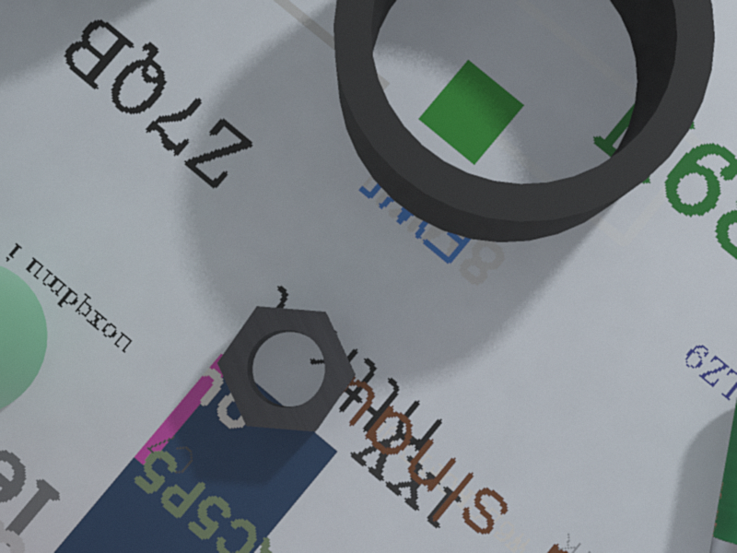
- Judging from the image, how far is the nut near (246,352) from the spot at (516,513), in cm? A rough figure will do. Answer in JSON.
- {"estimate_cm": 9}
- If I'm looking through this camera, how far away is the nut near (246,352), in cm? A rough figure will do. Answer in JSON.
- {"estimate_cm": 34}
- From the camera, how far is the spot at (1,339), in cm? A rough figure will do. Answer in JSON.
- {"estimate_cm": 32}
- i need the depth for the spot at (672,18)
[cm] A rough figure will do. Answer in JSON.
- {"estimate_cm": 32}
